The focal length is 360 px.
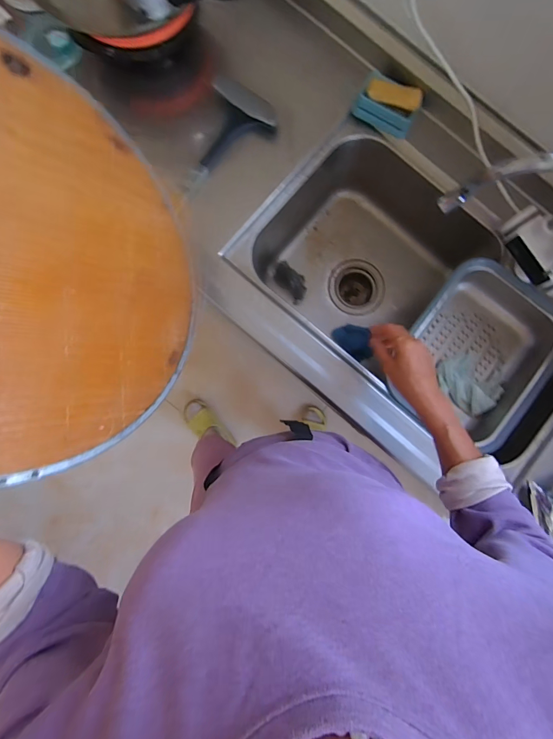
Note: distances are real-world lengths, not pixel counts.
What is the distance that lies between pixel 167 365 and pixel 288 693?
1.289 feet

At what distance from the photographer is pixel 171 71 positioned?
703mm

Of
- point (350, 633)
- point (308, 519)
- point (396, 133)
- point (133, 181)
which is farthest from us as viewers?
point (396, 133)

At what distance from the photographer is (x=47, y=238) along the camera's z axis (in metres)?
0.39

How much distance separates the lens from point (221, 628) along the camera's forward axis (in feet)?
0.71

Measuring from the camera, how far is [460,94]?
59.7 centimetres

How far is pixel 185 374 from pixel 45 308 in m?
0.96

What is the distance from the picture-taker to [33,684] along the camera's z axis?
31.6 centimetres

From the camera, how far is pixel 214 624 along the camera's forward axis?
8.65 inches

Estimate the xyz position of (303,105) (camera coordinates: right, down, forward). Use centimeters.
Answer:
(5.6, -53.7, 69.3)

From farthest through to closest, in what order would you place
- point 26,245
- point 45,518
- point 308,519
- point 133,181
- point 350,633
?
point 45,518 → point 133,181 → point 26,245 → point 308,519 → point 350,633

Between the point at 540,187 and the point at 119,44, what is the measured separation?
0.78 metres

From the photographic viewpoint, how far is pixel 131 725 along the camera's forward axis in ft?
0.65

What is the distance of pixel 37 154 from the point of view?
0.39m

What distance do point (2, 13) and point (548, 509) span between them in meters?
1.35

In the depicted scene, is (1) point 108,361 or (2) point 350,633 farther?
(1) point 108,361

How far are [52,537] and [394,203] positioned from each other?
157.9 centimetres

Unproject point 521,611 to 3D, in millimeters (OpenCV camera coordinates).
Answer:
(139, 136, 200)

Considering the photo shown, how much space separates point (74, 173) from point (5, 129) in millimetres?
66

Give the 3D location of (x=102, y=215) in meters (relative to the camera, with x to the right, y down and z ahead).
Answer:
(-0.210, -0.189, 0.439)

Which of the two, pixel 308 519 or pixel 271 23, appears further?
pixel 271 23

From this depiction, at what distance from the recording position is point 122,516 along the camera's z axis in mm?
1394

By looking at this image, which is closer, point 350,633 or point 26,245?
point 350,633
